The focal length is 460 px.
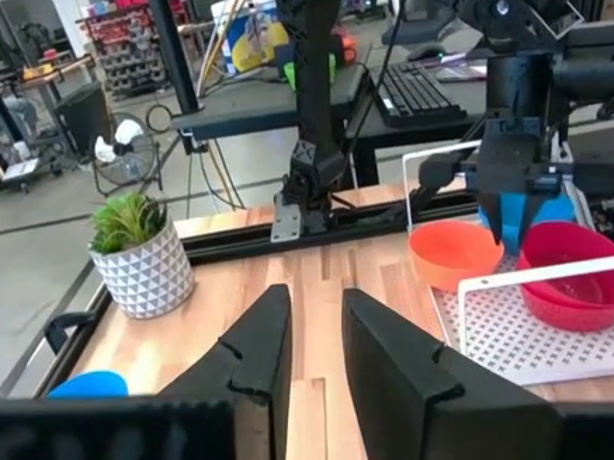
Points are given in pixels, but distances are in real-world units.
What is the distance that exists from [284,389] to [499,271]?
59.4 centimetres

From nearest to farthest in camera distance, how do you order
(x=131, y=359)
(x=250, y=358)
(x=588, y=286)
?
1. (x=250, y=358)
2. (x=588, y=286)
3. (x=131, y=359)

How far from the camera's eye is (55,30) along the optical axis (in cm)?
504.9

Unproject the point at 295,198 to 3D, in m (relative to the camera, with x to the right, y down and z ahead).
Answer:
(-0.019, -0.051, 0.742)

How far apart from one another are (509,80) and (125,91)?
558.5 cm

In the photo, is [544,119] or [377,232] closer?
[544,119]

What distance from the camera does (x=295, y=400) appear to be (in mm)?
514

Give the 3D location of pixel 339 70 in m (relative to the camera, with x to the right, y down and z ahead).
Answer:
(0.099, -0.499, 1.429)

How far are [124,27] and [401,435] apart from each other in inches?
232.32

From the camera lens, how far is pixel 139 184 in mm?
3662

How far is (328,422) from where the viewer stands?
48.2 cm

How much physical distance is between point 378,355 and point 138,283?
64.4 centimetres

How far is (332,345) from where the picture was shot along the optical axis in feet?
1.887

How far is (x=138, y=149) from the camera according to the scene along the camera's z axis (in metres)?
3.706

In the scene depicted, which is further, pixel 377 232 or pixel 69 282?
pixel 69 282

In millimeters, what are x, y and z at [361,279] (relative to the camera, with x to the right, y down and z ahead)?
(79, 73, 674)

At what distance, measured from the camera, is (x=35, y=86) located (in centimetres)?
419.0

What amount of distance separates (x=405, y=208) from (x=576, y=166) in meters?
0.334

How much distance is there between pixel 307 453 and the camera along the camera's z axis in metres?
0.456

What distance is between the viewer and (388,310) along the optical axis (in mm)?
92

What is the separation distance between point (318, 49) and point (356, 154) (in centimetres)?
49.1

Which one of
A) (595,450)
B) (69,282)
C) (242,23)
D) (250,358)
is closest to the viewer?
(595,450)

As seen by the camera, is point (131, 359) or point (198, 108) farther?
point (198, 108)
